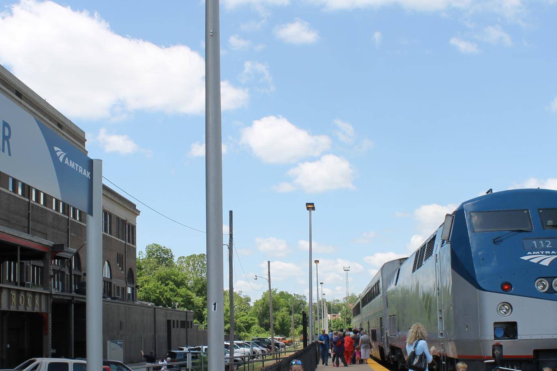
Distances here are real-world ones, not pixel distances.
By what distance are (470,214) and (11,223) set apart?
37.4 metres

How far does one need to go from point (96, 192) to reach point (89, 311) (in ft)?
3.10

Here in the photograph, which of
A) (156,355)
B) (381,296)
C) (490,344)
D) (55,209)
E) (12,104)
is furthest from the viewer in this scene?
(156,355)

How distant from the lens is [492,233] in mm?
13487

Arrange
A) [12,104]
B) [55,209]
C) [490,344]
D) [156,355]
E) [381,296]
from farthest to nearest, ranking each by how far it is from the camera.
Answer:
[156,355], [55,209], [381,296], [490,344], [12,104]

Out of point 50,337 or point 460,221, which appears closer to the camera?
point 460,221

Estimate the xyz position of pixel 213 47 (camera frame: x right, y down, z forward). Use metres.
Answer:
(-0.87, -1.84, 10.28)

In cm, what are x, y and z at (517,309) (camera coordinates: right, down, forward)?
(394, 205, 1272)

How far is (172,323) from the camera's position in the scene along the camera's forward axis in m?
70.4

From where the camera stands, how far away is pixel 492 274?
42.6 ft

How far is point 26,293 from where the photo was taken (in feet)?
128

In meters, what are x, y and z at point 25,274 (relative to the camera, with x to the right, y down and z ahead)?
(-16.21, 5.67, 48.18)

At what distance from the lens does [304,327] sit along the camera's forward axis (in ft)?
139

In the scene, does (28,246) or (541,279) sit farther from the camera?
(28,246)

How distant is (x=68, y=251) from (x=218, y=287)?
1491 inches

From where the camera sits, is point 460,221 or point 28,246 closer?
point 460,221

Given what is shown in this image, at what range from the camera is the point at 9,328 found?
45.4 m

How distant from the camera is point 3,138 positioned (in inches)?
170

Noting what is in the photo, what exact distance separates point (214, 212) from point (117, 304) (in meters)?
43.1

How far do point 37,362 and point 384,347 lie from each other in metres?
14.8

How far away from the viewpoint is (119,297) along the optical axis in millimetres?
64486

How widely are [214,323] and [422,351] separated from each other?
4754 millimetres

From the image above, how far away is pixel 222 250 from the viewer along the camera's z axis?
982cm
